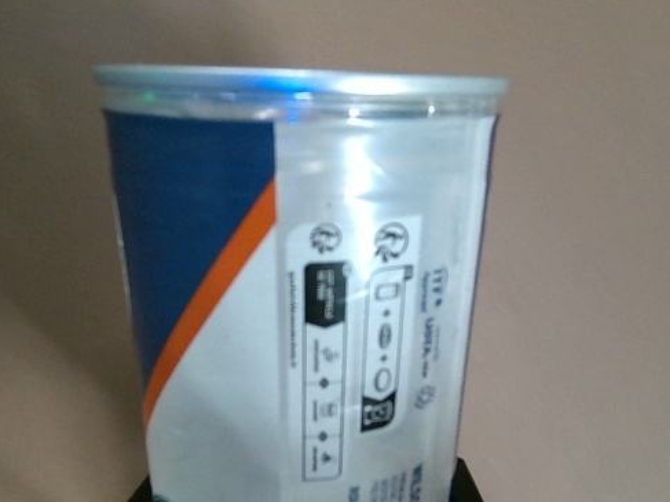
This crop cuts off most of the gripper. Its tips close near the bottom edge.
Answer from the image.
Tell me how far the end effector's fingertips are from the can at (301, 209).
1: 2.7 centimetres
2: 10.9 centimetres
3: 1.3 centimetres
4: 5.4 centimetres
2
